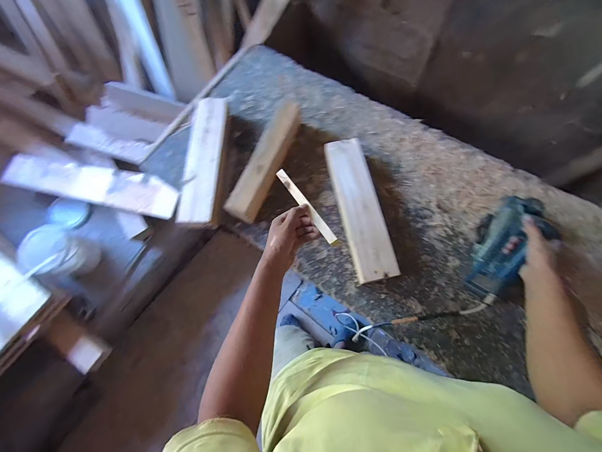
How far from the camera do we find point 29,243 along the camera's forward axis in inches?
41.47

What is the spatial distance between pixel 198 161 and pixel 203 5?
809 mm

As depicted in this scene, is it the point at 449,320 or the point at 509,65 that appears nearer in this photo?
the point at 449,320

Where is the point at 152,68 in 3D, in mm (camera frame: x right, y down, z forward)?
(-688, -729, 1183)

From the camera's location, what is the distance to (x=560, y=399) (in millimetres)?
368

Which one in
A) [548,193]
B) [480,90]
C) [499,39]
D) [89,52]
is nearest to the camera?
[548,193]

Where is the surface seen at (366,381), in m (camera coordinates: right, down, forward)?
(0.082, 0.193, 0.318)

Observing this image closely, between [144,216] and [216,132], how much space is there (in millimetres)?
692

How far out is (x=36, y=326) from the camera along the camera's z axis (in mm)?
1024

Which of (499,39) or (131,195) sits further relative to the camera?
(131,195)

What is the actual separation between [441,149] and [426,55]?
46.4cm

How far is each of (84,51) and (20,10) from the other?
24.3 centimetres

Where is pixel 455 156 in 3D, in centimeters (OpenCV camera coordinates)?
(45.3, -20.3, 74.9)

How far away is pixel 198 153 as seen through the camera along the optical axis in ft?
2.371

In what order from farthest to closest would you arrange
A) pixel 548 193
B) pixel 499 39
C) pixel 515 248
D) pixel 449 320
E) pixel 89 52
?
pixel 89 52, pixel 499 39, pixel 548 193, pixel 449 320, pixel 515 248

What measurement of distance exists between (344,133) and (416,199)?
0.300 m

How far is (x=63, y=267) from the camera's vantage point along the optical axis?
103.9 cm

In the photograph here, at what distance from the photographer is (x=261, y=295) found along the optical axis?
41.4 cm

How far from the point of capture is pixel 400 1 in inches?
33.07

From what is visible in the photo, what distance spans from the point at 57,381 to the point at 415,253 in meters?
1.756

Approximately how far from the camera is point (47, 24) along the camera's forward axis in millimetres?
1250

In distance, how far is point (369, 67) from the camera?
47.13 inches

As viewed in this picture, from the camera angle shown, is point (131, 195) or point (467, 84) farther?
point (131, 195)
